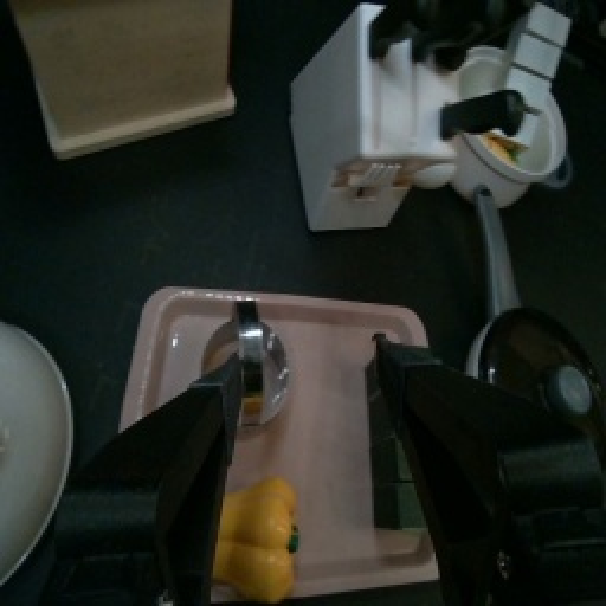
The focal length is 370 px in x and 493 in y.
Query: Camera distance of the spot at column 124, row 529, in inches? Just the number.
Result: 2.7
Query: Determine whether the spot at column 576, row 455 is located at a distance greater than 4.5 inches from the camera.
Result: No.
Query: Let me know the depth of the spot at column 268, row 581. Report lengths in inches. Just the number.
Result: 7.8
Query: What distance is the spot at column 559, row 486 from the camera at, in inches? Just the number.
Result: 2.8
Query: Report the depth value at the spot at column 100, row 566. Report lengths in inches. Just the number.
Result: 2.7
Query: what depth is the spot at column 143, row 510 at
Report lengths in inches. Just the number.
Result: 2.7
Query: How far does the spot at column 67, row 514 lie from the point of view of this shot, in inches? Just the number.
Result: 2.7
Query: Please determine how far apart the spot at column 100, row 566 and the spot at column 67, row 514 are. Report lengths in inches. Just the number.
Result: 0.4
